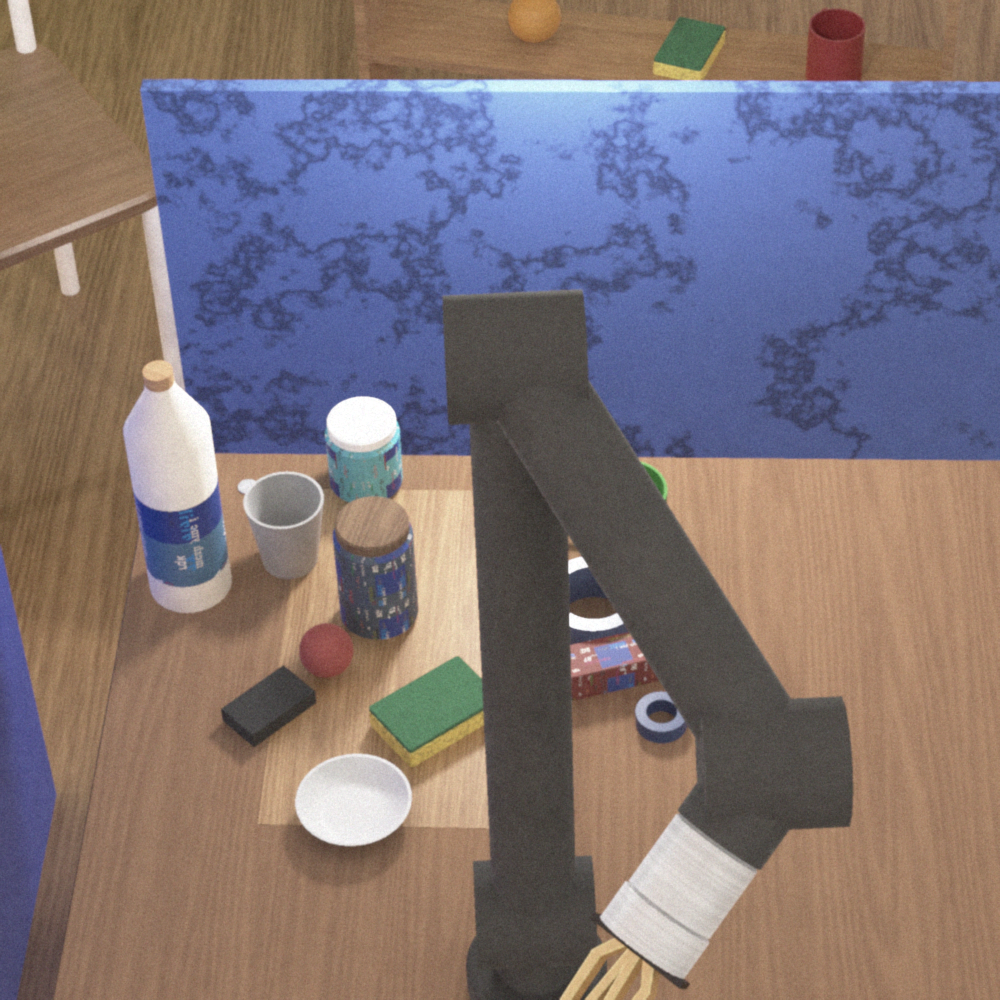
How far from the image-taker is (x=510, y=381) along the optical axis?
2.115 meters

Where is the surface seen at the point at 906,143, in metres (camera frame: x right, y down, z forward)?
(0.454, -0.398, 3.102)

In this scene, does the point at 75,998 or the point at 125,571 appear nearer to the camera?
the point at 75,998

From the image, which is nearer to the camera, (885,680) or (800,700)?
(800,700)

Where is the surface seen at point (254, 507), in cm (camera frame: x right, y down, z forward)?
(-26.3, 0.8, 297.5)

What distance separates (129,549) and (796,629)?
129.8 cm

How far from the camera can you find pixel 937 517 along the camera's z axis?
303.1 centimetres

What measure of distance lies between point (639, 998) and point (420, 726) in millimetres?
752

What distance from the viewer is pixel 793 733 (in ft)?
6.769

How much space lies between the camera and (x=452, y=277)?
10.731ft

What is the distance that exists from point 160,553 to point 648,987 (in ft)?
3.245

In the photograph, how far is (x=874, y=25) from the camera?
4737 mm

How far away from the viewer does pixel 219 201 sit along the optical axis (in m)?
3.203

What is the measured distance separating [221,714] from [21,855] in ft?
2.150

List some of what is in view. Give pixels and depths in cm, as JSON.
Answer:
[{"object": "bowl", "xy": [353, 799], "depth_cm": 277.3}]

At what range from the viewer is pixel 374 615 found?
9.492 feet

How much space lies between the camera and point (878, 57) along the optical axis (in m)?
4.154

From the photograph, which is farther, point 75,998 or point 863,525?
point 863,525
